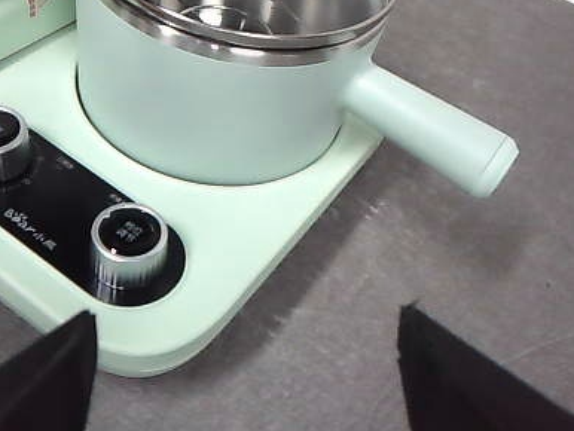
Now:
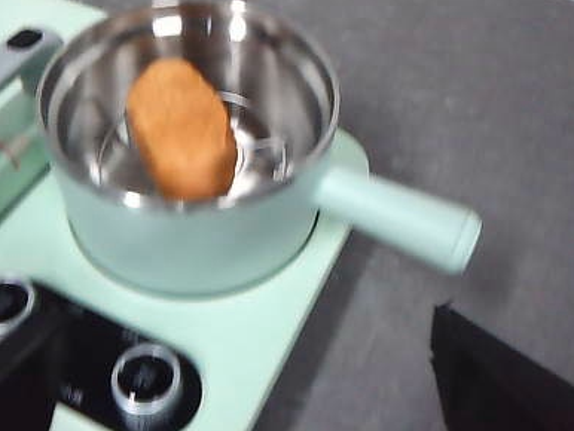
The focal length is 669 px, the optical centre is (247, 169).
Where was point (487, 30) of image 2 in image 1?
[524, 30]
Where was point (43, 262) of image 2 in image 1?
[41, 114]
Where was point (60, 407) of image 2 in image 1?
[28, 251]
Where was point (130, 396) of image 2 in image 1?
[109, 248]
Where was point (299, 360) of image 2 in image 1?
[284, 283]
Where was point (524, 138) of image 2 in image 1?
[547, 132]
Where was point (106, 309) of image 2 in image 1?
[97, 171]
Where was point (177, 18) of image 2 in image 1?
out of view
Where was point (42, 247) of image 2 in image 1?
[41, 100]
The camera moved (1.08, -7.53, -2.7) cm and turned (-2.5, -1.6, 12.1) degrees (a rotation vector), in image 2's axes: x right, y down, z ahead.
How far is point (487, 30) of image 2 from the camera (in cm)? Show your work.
Match in image 1: (524, 30)
Lens distortion: small
Corrected for the turn = (524, 30) rotated by (2.5, 1.6, -12.1) degrees = (510, -61)
Shift in y = -61 − 30 = -91 px
Pixels from centre = -61 − 169 = -230 px
Depth = (focal length × move down − pixels from centre × move ahead) / shift = (669 × (-7.53) − (-230) × (-2.7)) / (-91) = (-5037.57 − 621) / (-91) = -5658.57 / (-91) = 62.2 cm
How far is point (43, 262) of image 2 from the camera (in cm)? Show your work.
Match in image 1: (41, 114)
Lens distortion: small
Corrected for the turn = (41, 114) rotated by (2.5, 1.6, -12.1) degrees = (51, 128)
Shift in y = 128 − 262 = -134 px
Pixels from centre = 128 − 169 = -41 px
Depth = (focal length × move down − pixels from centre × move ahead) / shift = (669 × (-7.53) − (-41) × (-2.7)) / (-134) = (-5037.57 − 110.7) / (-134) = -5148.27 / (-134) = 38.4 cm
